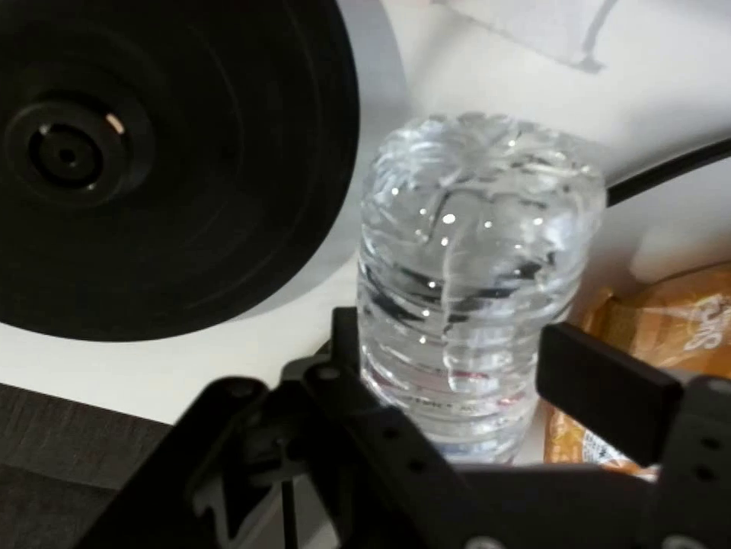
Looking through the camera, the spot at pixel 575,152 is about 7.6 in away.
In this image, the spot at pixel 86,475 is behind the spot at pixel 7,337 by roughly 19.7 in.
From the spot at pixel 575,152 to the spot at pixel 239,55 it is 4.6 in.
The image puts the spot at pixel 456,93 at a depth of 6.8 in.
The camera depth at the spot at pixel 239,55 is 5.5 in.
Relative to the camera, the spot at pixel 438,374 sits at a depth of 6.4 in.
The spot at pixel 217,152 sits 6.0 in from the camera.
